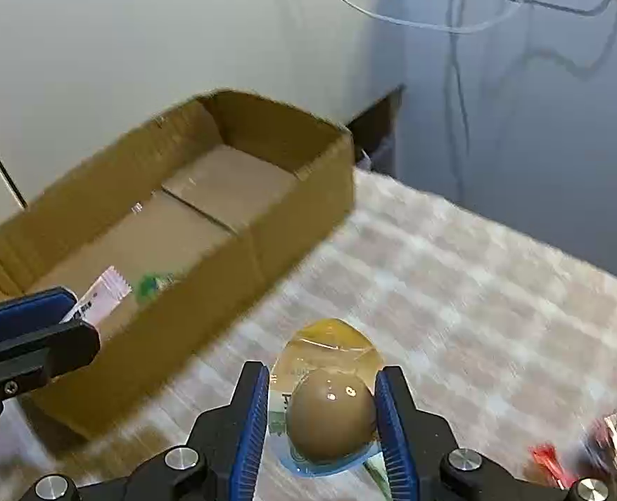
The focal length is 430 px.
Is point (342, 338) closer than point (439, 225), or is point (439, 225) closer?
point (342, 338)

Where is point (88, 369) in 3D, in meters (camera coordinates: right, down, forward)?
(-0.108, 0.058, 0.188)

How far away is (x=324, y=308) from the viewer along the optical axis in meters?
0.27

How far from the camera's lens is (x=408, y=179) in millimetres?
883

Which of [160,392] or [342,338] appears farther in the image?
[160,392]

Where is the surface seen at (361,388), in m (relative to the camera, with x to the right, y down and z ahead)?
(0.015, 0.037, 0.113)

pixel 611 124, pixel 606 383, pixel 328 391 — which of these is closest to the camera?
pixel 328 391

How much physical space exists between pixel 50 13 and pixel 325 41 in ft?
1.20

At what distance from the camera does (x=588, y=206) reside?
2.017ft

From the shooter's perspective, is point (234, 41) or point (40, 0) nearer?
point (40, 0)

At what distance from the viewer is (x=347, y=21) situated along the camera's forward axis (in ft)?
1.81

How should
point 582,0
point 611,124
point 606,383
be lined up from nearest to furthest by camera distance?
point 606,383, point 582,0, point 611,124

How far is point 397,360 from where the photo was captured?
0.765ft

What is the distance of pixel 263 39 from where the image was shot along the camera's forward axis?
0.46 metres

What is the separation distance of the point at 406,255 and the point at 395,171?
0.64m

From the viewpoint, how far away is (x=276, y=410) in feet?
0.38

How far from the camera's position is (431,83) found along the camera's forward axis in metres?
0.70

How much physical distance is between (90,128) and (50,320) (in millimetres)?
260

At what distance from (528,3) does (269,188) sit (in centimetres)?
48.1

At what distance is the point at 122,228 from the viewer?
33.9cm

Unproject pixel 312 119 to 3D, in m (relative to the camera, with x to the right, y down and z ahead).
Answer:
(0.002, -0.094, 0.303)

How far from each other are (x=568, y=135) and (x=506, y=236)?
42.5cm

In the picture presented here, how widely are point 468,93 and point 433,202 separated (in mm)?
445
